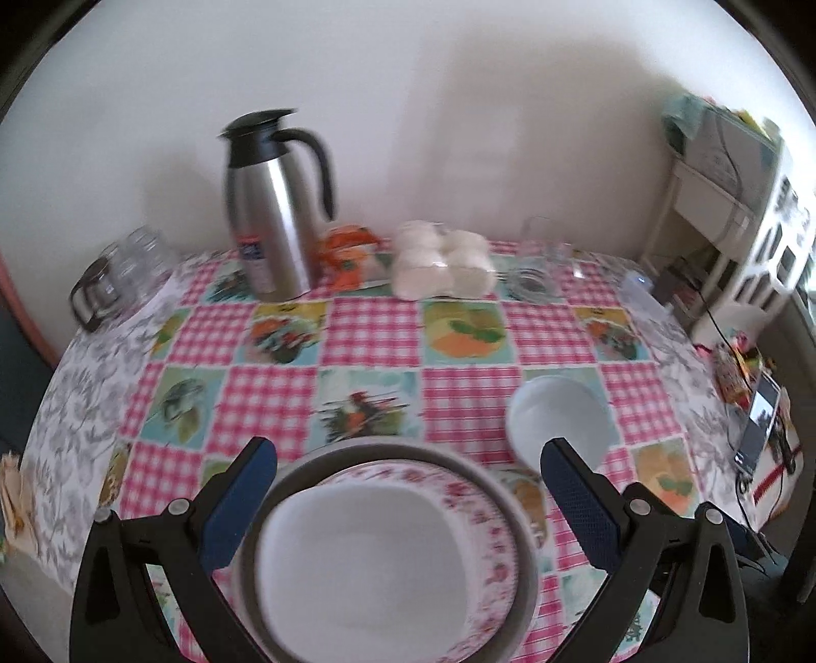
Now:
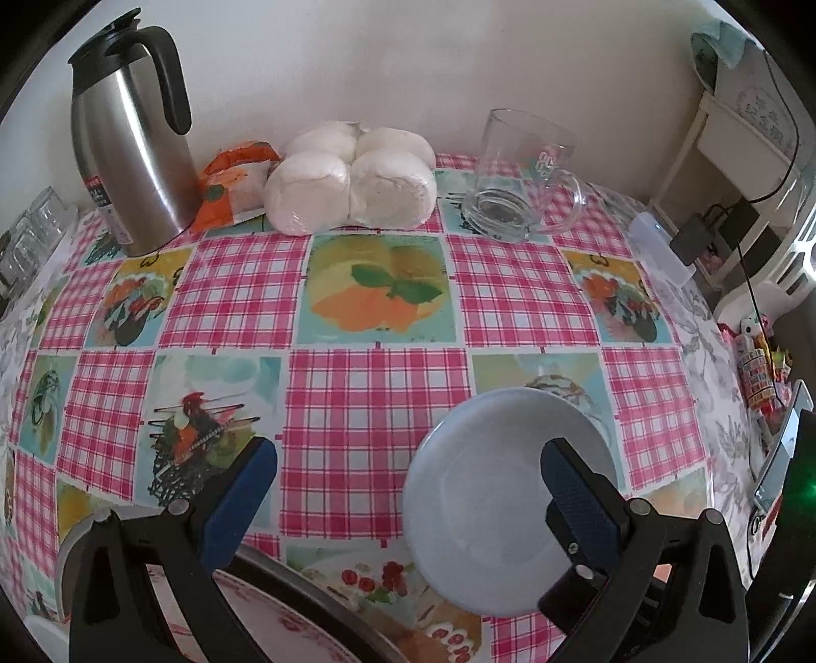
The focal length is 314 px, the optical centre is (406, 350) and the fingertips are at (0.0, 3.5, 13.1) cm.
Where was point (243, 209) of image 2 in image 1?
[367, 279]
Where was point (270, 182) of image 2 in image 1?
[395, 266]
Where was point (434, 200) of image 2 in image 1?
[493, 280]
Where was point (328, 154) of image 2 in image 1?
[431, 250]
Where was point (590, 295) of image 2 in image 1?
[590, 334]
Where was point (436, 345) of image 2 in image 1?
[503, 365]
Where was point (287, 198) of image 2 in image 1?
[408, 278]
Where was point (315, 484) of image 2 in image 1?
[446, 438]
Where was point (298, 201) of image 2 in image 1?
[415, 280]
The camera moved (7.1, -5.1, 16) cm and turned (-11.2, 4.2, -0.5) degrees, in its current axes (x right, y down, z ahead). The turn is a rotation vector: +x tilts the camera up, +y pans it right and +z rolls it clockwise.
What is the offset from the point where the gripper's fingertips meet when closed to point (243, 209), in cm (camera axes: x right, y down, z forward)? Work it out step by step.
Match in image 1: (367, 279)
Lens distortion: too large to triangulate
Depth ≈ 24.8 cm
Right of the camera ≈ -15.6 cm
Down from the camera ≈ -13.5 cm
From the fingertips = (right, down, depth) - fingertips = (-15.6, -13.5, 24.8) - (0.0, 3.5, 13.1) = (-15.6, -17.0, 11.7) cm
Between the fingers? no
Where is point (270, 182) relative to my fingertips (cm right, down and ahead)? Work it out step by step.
Match in image 1: (395, 266)
Lens distortion: too large to triangulate
Depth ≈ 21.4 cm
Right of the camera ≈ -11.2 cm
Down from the camera ≈ -13.9 cm
From the fingertips = (right, down, depth) - fingertips = (-11.2, -13.9, 21.4) - (0.0, 3.5, 13.1) = (-11.2, -17.4, 8.3) cm
Between the fingers? no
